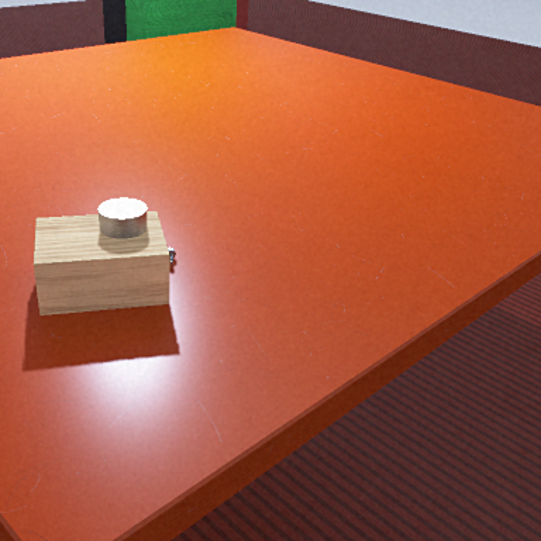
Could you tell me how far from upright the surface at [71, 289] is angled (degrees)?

0

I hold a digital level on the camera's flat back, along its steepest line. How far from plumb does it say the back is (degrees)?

30

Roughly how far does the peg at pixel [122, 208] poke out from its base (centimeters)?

1.7

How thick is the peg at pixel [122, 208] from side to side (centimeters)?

3.7

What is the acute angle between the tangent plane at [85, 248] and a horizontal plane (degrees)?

0

